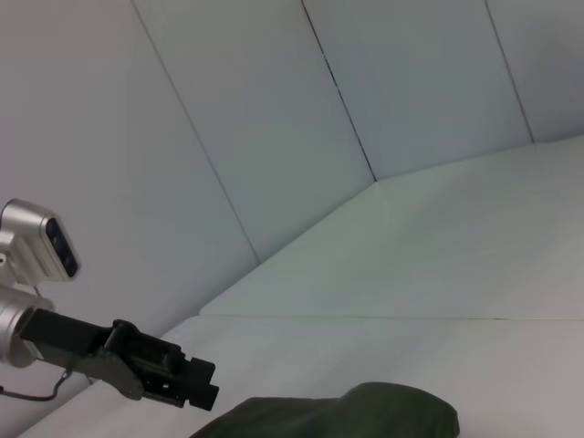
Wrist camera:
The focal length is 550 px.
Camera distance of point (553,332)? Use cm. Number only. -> 47.7
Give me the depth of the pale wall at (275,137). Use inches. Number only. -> 47.3
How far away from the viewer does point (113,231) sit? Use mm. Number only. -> 947
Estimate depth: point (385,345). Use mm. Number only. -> 579
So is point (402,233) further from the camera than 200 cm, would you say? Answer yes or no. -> no
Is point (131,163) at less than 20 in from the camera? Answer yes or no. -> no
